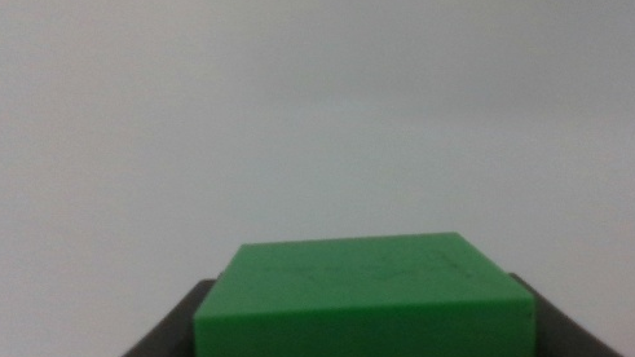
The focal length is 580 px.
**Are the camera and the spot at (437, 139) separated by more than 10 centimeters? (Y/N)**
Y.

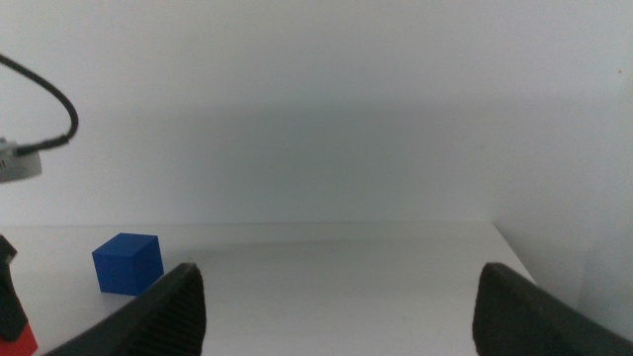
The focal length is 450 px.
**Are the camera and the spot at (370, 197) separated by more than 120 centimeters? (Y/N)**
N.

